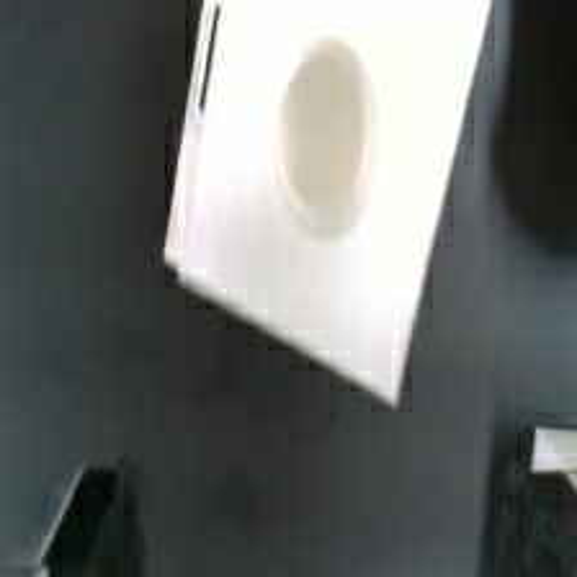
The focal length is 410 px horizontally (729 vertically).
Prompt: Which is closer to where the photo was taken from, the surface at x=403, y=501 or the surface at x=289, y=166?
Response: the surface at x=289, y=166

Prompt: In this image, is the surface at x=148, y=300 over 35 centimeters away from the camera?
Response: no

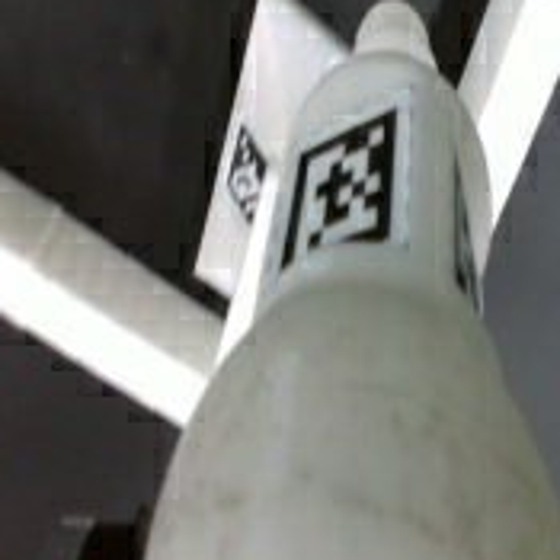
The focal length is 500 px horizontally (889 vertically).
Prompt: Which is closer to where the photo was taken from, the surface at x=526, y=116 or the surface at x=56, y=184?
Response: the surface at x=526, y=116

Prompt: In this image, is the surface at x=59, y=56 over 10 centimeters away from the camera?
Response: yes

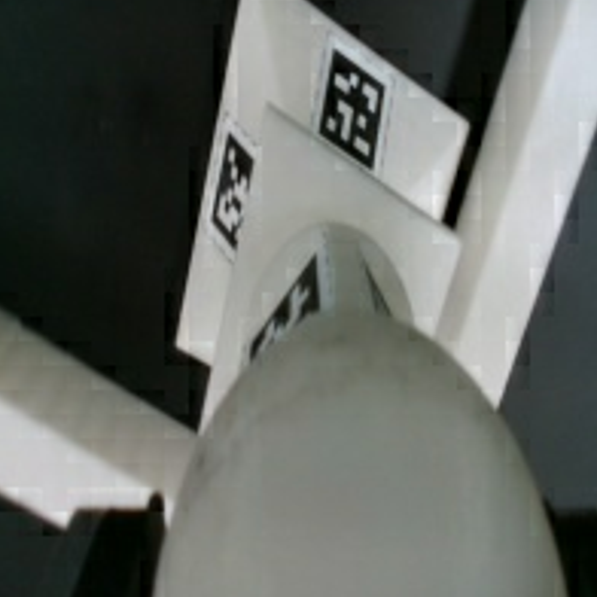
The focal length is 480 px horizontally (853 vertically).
Prompt: Which is closer to where the photo was taken from, the surface at x=571, y=44 or the surface at x=114, y=318?
Response: the surface at x=571, y=44

Prompt: In this image, is the surface at x=269, y=153 over 7 centimeters away from the camera?
Response: yes

